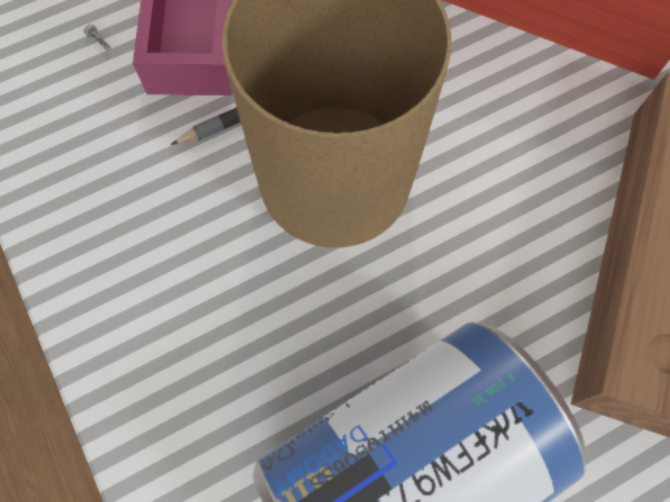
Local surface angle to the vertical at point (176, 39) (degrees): 90
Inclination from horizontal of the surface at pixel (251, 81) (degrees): 89
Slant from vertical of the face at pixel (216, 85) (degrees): 0
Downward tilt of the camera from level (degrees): 70
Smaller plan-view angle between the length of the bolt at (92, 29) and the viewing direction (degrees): 45
